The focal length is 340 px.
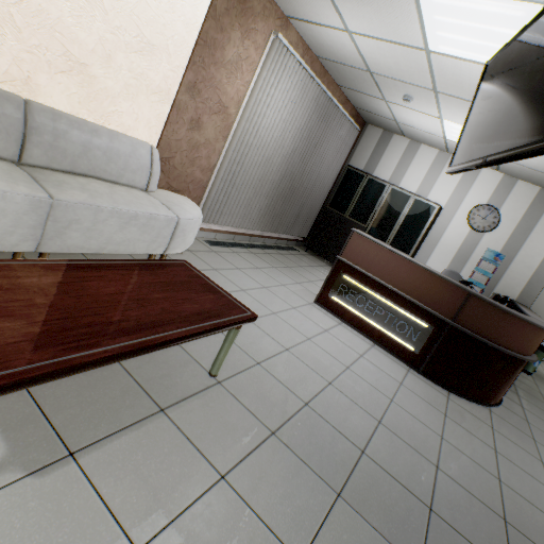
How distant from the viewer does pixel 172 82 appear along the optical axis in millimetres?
3658

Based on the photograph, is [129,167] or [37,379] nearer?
[37,379]

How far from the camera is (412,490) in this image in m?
2.31

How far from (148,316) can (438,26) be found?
11.5 feet

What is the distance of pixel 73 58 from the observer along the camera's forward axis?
2888mm

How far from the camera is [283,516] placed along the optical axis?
5.75 ft

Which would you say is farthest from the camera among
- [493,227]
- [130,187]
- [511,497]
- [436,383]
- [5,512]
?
[493,227]

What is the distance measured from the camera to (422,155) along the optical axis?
281 inches

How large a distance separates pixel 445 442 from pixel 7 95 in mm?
4565

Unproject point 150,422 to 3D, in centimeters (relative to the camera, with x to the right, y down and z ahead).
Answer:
(-65, 80, 191)

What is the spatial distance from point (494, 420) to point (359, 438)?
2435 millimetres

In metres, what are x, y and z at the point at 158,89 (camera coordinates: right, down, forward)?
(-1.21, -1.96, 3.59)

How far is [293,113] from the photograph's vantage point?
208 inches

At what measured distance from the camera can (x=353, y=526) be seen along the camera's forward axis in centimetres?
187

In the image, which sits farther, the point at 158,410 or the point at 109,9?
the point at 109,9

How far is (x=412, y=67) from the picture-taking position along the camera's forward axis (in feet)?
13.0

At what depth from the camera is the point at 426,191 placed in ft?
23.4

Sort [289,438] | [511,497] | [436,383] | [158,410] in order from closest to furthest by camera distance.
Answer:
[158,410] < [289,438] < [511,497] < [436,383]

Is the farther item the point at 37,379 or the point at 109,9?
the point at 109,9

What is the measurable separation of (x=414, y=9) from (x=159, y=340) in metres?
3.49

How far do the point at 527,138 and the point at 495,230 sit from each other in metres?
5.96

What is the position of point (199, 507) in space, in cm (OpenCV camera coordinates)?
(-32, 105, 162)

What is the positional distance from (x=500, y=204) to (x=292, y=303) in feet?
16.4
